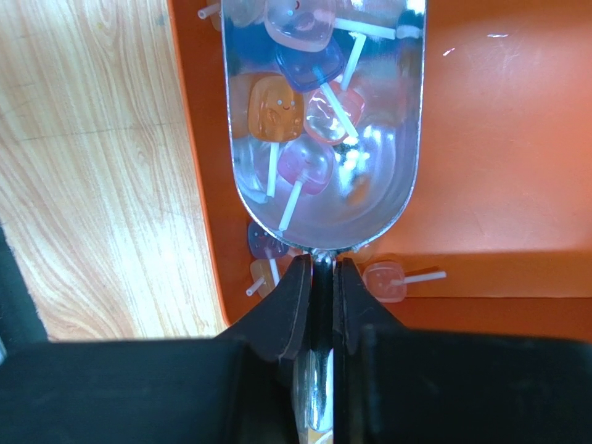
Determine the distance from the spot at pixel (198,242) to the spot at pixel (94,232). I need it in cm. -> The actual distance between the spot at pixel (198,242) and the spot at pixel (94,232) is close to 6 cm.
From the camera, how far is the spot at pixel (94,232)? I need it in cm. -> The camera sees the spot at pixel (94,232) at a depth of 22 cm.
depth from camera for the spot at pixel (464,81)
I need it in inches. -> The z-distance from the camera to the spot at pixel (464,81) is 7 in.
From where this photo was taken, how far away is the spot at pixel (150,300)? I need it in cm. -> From where the picture was taken, the spot at pixel (150,300) is about 24 cm away.
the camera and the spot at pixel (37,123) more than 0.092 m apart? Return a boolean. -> true
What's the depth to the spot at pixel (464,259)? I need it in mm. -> The spot at pixel (464,259) has a depth from the camera of 195 mm.
